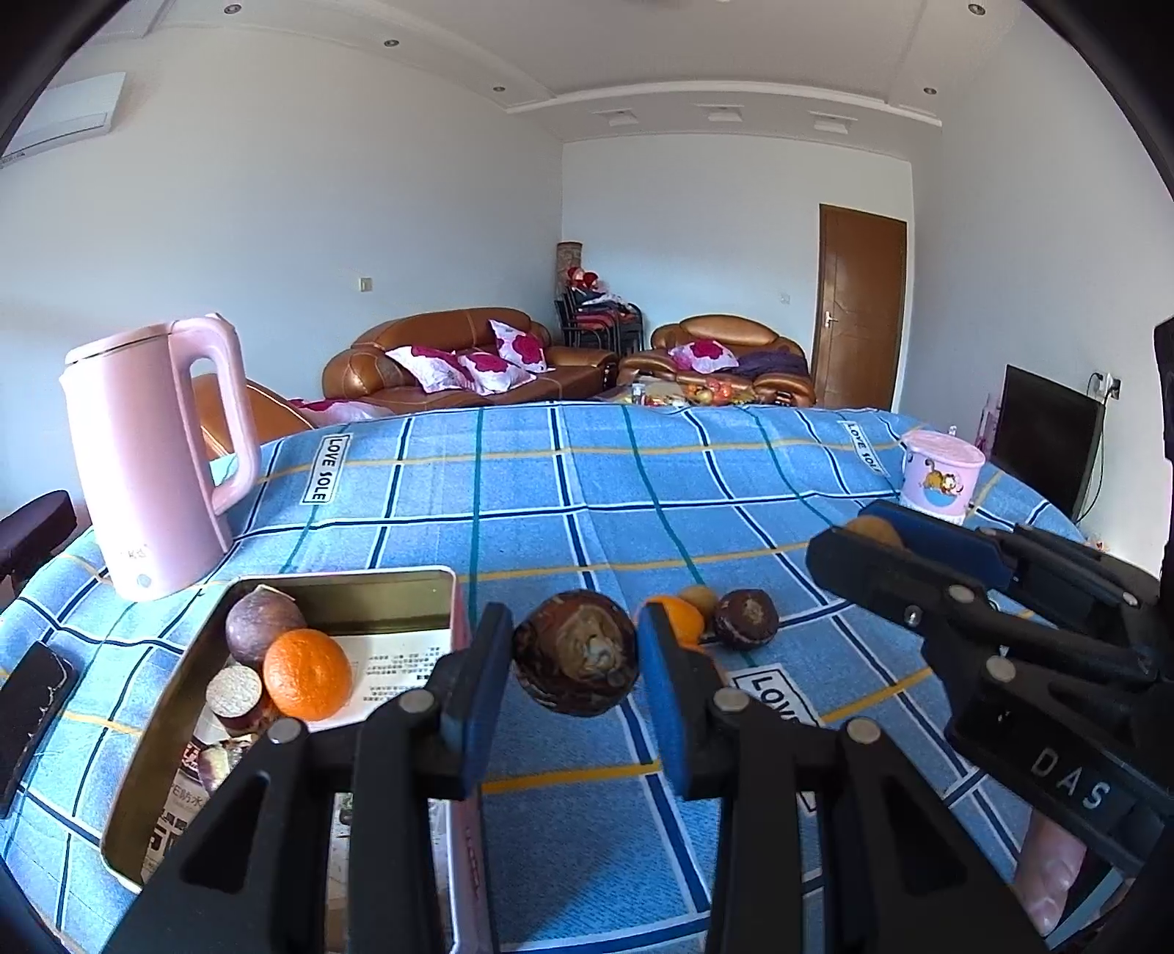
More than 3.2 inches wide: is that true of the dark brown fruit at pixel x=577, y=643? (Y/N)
N
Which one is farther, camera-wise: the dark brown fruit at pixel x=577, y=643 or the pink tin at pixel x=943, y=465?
The pink tin
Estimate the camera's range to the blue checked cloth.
Approx. 15.1 inches
